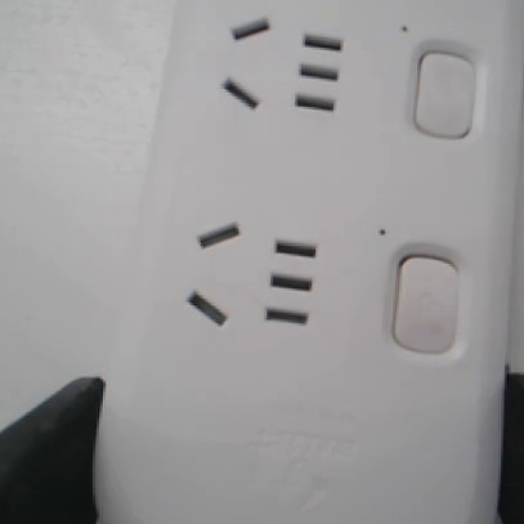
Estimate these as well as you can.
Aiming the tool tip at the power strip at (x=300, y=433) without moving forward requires 0.001m left and 0.012m up.
